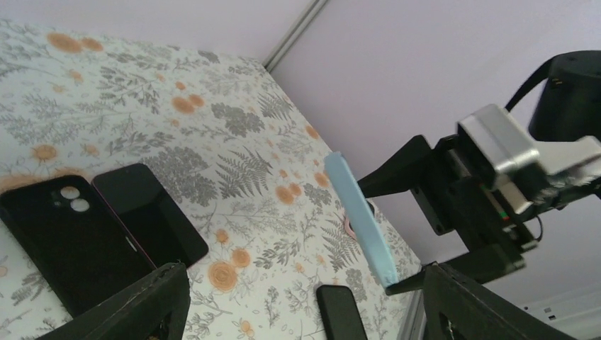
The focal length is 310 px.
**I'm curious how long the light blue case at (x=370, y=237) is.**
9.2 centimeters

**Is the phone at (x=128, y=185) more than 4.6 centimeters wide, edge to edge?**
Yes

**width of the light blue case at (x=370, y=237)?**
1.3 centimeters

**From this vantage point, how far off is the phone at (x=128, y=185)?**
36.1 centimeters

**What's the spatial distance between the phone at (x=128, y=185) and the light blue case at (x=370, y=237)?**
31.1 centimeters

